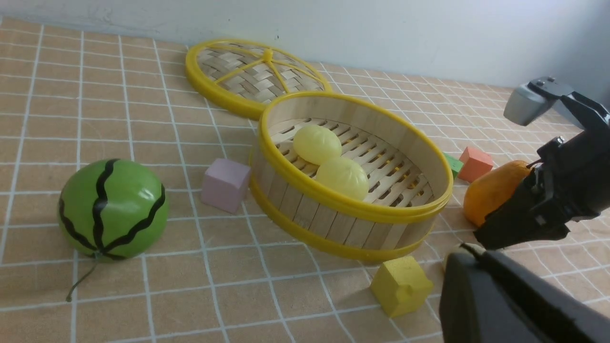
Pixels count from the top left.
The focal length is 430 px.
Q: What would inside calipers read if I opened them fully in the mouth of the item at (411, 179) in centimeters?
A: 21.0 centimeters
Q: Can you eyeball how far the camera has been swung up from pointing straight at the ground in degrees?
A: 56 degrees
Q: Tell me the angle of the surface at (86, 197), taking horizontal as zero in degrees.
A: 40 degrees
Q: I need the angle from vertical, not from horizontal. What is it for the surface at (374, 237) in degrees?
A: 0 degrees
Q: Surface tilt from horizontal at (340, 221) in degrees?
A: 89 degrees
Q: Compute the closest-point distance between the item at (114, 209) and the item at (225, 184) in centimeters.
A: 7.0 centimeters
